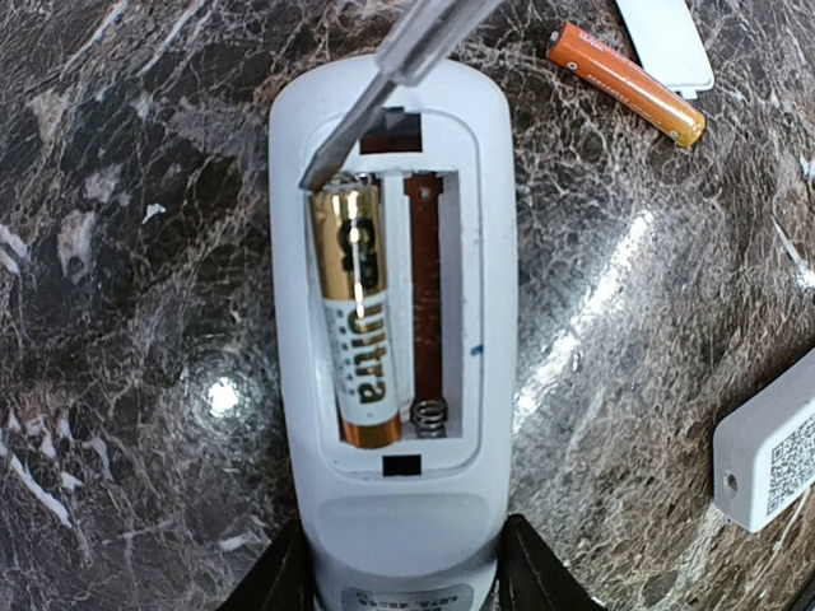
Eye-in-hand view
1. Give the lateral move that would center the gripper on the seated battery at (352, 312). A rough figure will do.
About 1 cm left.
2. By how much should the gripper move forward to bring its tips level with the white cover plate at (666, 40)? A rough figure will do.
Looks like 4 cm.
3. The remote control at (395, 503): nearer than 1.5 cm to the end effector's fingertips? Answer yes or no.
no
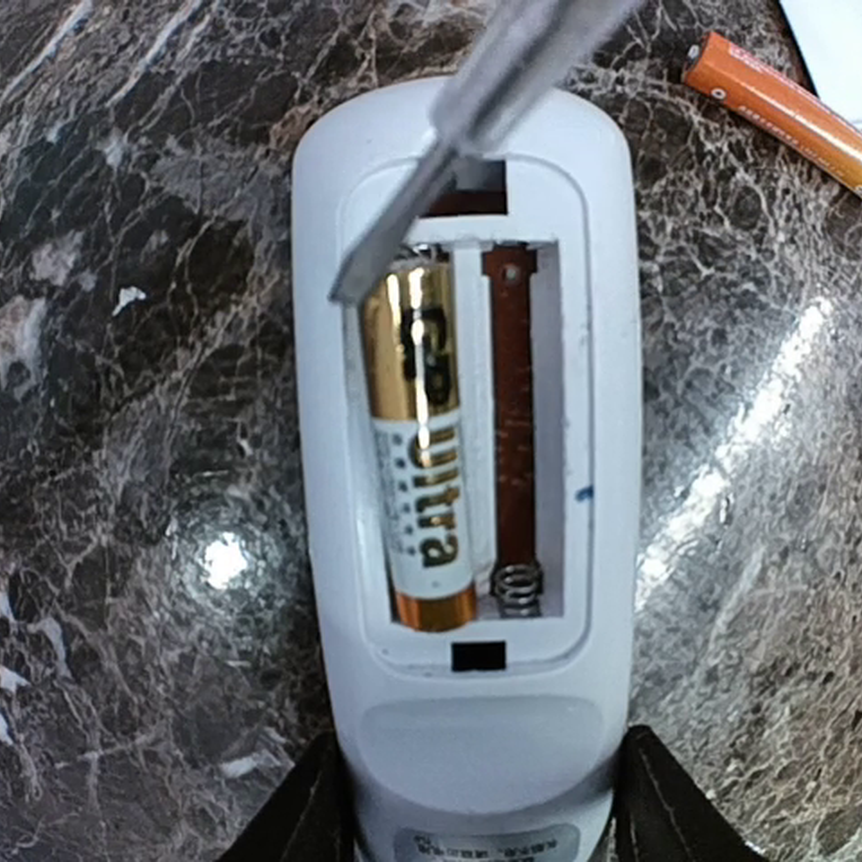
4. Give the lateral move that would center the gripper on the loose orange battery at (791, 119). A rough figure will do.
About 5 cm right.
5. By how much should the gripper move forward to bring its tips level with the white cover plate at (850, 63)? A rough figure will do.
Looks like 4 cm.
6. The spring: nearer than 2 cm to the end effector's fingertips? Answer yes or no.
no
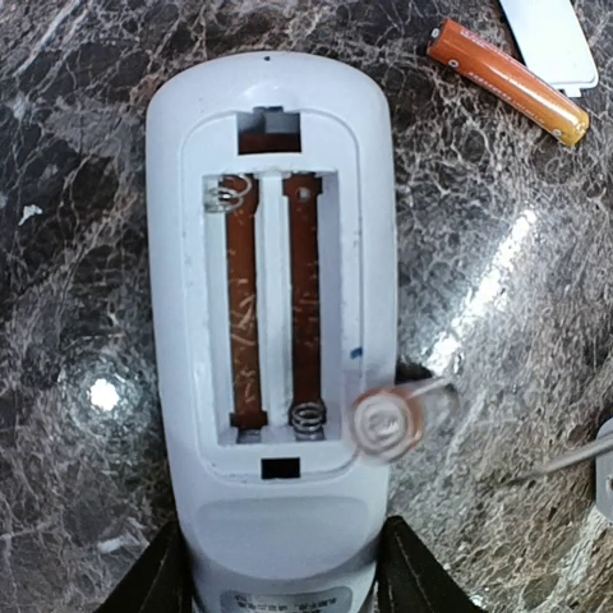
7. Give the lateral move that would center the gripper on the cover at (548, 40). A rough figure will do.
About 7 cm right.
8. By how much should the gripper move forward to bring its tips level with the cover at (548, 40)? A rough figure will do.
Looks like 4 cm.
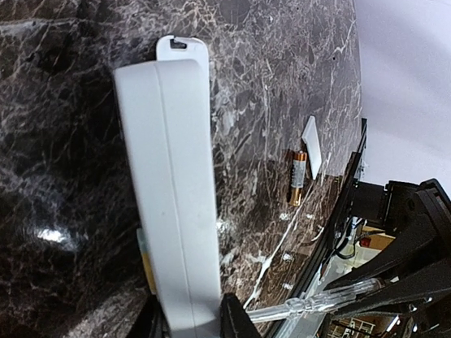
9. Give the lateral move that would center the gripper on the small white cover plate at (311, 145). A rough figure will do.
About 11 cm right.
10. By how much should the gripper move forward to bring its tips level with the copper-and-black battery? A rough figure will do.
Looks like 12 cm.
